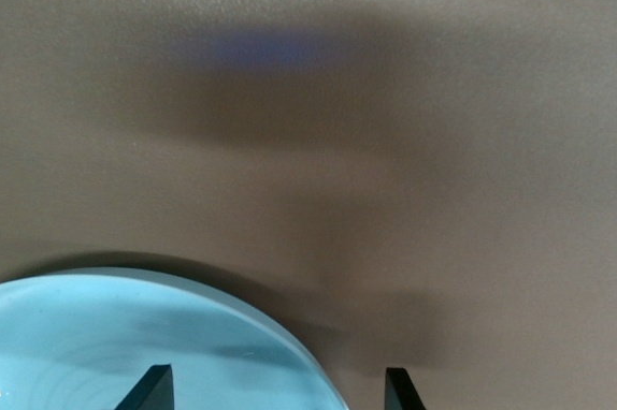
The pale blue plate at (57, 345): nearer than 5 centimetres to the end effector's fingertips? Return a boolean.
false

